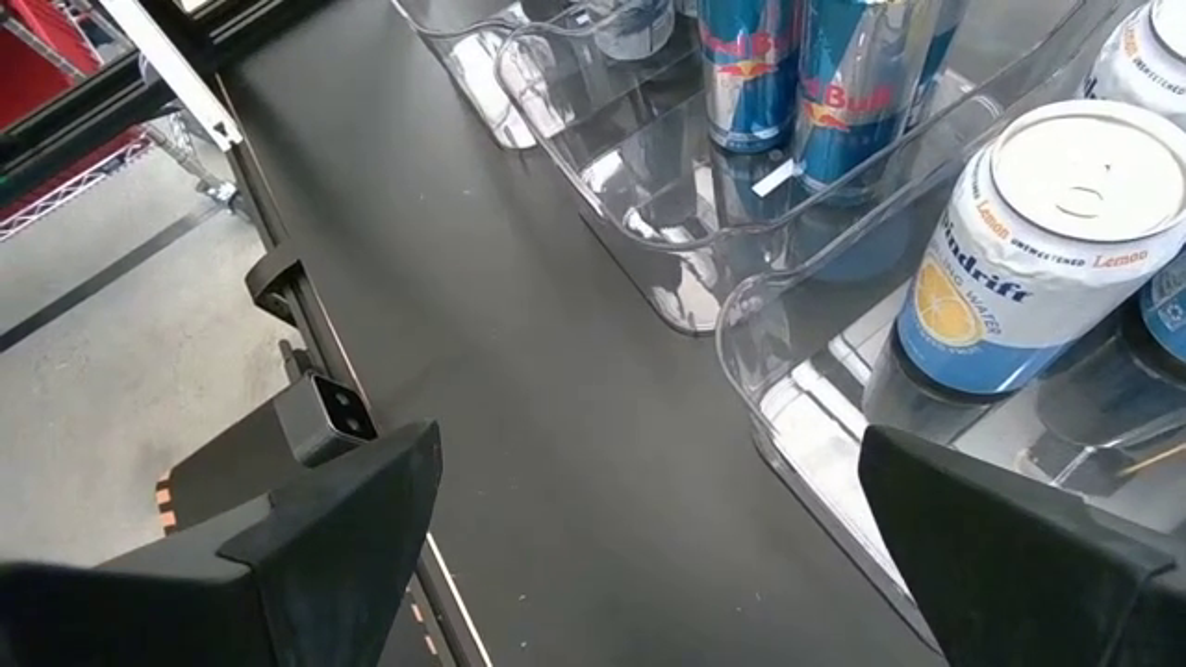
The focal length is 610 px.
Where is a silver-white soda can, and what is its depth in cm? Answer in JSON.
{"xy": [1138, 73], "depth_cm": 20.5}
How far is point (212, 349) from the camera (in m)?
1.536
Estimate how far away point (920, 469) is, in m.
0.090
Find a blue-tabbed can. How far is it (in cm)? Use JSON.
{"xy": [866, 36], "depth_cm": 24.1}
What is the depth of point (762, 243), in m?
0.348
